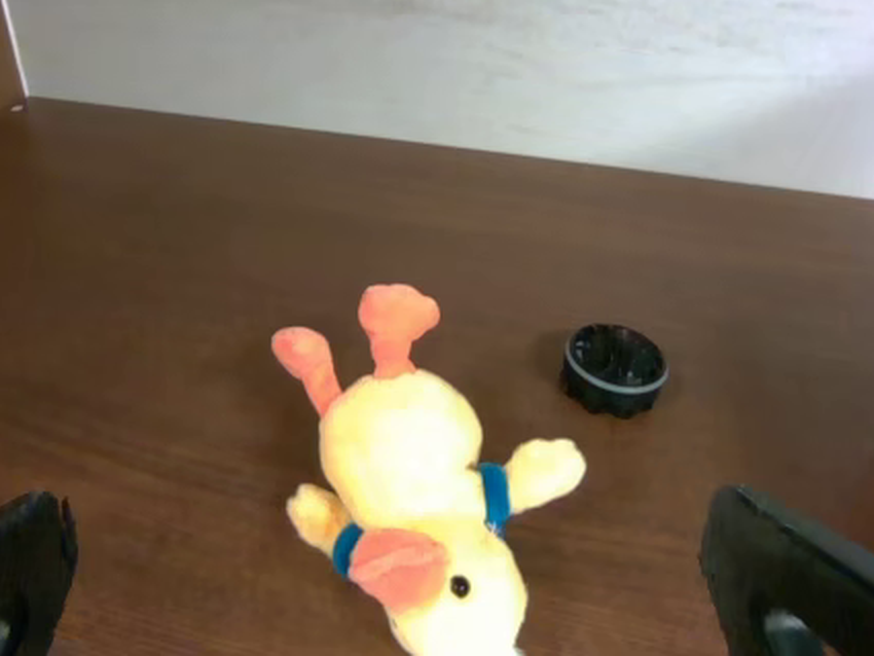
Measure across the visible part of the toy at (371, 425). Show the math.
Actual size ≈ 13.6 cm
Endpoints: (279, 331), (521, 580)
Apparent size = sqrt((521 - 279)^2 + (580 - 331)^2) = 347 px
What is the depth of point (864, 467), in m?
0.316
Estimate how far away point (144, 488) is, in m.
0.296
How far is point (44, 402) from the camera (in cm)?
33.8
